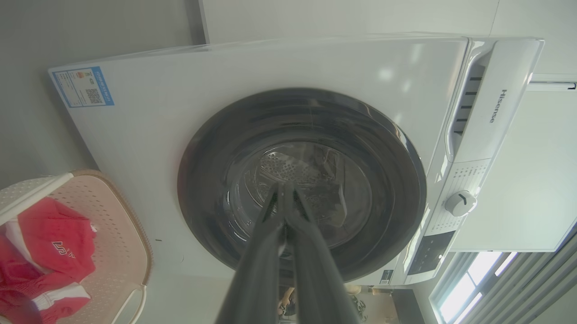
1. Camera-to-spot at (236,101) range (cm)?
35.5
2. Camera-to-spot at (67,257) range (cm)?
37.3
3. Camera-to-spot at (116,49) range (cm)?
56.4
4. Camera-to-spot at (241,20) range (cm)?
89.6
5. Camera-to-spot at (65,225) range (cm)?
38.9
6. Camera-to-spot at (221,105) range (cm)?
37.3
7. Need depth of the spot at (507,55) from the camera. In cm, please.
31.1
